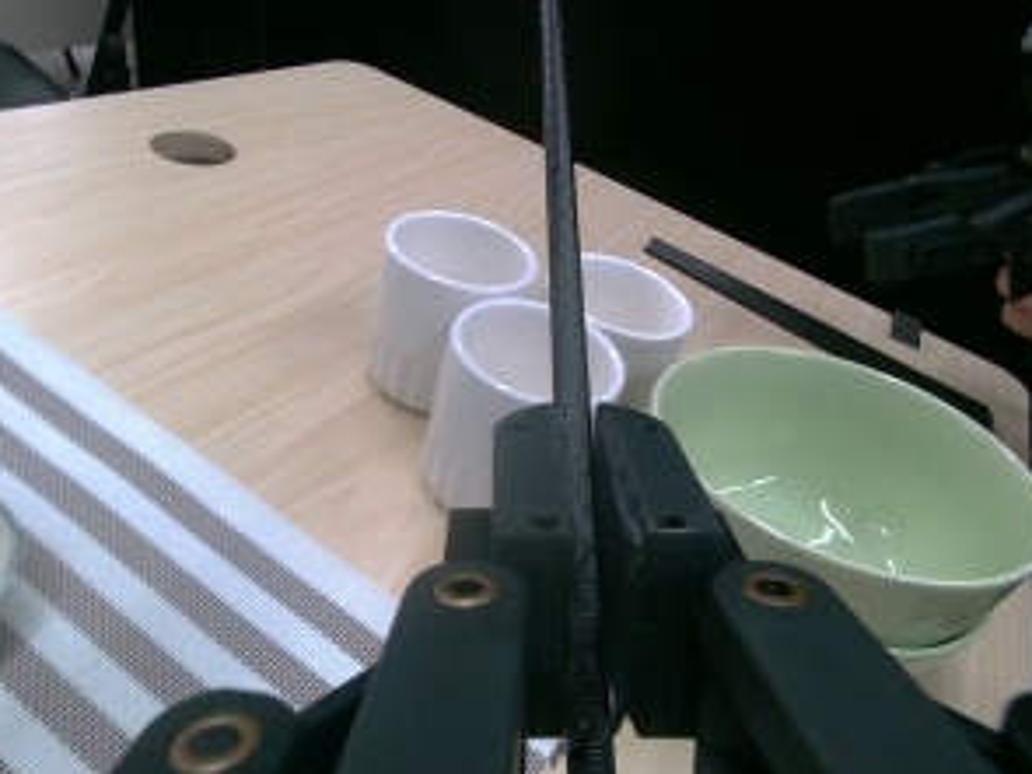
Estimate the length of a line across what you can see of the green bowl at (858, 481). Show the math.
Physical size ≈ 11.8 cm
Edges: (679, 362), (1010, 590)
Size in pixels = √((1010 − 679)² + (590 − 362)²) = 402 px
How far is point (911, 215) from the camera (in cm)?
40.6
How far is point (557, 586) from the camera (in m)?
0.077
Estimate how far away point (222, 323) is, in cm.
34.3
